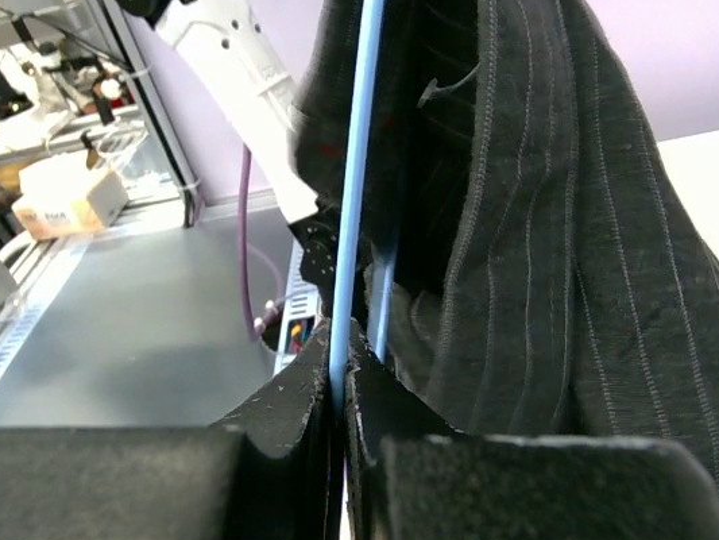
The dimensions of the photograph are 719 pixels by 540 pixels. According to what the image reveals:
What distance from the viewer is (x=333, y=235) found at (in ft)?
1.455

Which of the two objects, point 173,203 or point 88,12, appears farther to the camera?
point 173,203

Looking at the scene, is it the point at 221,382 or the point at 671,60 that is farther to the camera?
the point at 671,60

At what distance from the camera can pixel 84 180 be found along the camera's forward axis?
2.694 ft

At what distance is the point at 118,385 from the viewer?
21.66 inches

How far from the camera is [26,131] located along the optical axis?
1182 mm

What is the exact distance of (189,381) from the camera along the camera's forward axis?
533mm

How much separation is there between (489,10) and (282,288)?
1.677 ft

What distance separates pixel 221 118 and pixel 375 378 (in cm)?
70.0

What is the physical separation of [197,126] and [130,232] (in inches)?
8.10

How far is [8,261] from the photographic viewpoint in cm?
82.5

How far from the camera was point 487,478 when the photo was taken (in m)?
0.033

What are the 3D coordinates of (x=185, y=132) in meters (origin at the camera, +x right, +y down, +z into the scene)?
(-0.248, -0.196, 0.745)

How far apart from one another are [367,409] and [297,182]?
1.235 ft

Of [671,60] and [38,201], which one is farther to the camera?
[38,201]

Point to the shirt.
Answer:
(553,201)

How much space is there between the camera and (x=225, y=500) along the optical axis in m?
0.032

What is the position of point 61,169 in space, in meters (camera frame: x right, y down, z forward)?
(-0.479, -0.162, 0.832)
